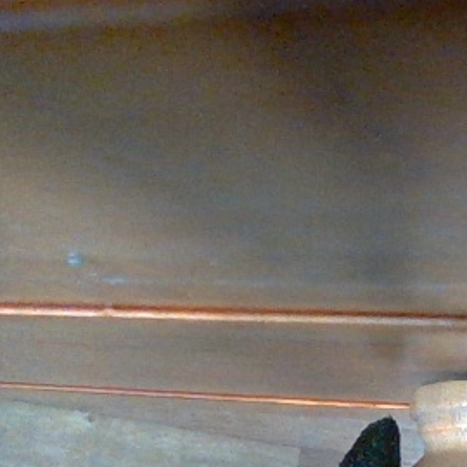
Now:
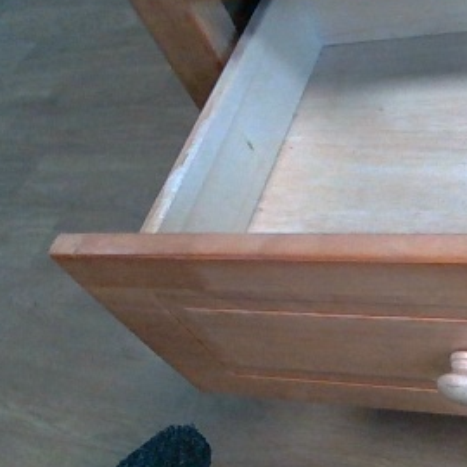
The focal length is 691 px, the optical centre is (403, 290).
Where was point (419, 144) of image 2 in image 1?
out of view
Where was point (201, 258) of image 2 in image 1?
out of view
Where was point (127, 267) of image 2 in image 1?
out of view
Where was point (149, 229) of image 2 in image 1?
out of view
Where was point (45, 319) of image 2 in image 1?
out of view
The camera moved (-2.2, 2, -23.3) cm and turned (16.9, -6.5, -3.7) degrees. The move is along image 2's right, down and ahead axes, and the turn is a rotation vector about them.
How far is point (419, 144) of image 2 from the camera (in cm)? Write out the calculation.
Match in image 1: out of view, so can't triangulate
Depth by eye ≈ 45.0 cm
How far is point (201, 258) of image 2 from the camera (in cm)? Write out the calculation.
Match in image 1: out of view, so can't triangulate
Depth by eye ≈ 29.1 cm
